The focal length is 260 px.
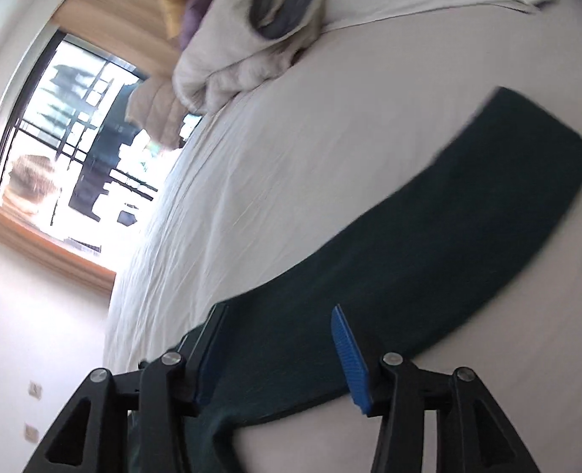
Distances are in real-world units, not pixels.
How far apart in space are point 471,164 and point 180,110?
1973 mm

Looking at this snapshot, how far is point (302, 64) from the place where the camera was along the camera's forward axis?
451mm

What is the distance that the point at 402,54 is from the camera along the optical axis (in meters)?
0.230

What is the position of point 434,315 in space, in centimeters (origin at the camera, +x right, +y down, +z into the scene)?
(7.6, 4.1, 11.7)

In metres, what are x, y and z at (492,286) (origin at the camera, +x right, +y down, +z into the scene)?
(0.101, 0.024, 0.098)

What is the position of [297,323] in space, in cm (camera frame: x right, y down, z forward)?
(0.5, 6.6, 18.6)

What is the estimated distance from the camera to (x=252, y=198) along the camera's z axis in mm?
337

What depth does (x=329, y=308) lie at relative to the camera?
0.173m

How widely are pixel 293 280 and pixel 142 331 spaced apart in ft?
1.538

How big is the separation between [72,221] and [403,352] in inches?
152.00

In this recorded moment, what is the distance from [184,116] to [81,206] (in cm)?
228.4

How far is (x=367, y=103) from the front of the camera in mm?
242

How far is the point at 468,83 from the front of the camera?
15.2 centimetres

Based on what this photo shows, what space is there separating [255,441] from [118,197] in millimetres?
3622

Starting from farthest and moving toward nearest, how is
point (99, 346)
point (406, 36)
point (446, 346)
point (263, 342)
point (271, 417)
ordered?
point (99, 346), point (406, 36), point (263, 342), point (271, 417), point (446, 346)

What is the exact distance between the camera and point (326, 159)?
0.831ft

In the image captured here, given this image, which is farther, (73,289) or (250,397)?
(73,289)

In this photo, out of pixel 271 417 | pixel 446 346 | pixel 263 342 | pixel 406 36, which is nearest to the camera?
pixel 446 346

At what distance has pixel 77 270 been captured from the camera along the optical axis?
171.6 cm

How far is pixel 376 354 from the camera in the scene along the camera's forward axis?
78mm

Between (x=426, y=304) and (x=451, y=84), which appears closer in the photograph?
(x=426, y=304)

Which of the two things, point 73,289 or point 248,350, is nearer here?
point 248,350

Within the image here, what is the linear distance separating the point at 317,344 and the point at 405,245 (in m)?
0.088
